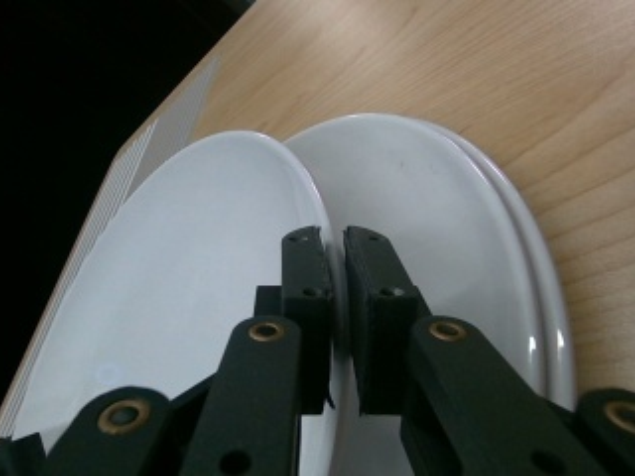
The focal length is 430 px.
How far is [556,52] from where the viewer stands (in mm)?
142

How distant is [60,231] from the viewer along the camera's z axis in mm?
1257

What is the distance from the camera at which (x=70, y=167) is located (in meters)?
1.297

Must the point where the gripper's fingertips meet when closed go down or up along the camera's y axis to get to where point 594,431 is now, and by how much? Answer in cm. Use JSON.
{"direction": "down", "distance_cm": 1.7}

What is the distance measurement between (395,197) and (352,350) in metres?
0.063

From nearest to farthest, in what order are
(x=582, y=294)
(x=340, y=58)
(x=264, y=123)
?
1. (x=582, y=294)
2. (x=340, y=58)
3. (x=264, y=123)

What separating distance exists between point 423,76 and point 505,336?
0.437ft

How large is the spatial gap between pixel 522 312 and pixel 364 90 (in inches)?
6.26

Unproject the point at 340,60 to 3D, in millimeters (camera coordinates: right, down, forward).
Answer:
(13, -104, 252)

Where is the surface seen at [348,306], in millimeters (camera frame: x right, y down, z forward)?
(6, 15, 92)

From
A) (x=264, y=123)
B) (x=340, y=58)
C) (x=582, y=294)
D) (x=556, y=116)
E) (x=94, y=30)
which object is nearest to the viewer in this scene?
(x=582, y=294)

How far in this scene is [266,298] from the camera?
84 mm

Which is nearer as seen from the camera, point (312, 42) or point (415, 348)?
point (415, 348)

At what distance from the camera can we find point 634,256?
101mm

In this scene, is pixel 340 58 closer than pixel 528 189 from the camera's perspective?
No

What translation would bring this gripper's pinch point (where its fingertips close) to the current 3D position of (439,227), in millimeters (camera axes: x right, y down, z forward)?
(29, -9, 5)

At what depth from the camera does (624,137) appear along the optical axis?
11.4 centimetres

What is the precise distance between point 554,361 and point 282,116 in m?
0.230

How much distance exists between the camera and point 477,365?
6.1 cm

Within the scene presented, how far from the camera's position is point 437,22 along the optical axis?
0.197 metres

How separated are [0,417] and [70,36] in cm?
122.3

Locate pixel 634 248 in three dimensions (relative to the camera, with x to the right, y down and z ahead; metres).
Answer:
(0.072, 0.002, 0.101)

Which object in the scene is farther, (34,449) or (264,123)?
(264,123)

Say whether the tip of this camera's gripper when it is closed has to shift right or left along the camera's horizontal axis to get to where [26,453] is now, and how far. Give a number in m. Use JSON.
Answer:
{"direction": "left", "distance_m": 0.127}

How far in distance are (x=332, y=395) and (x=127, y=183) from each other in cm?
51.9

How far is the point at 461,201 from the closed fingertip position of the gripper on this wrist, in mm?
38

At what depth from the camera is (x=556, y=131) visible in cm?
12.9
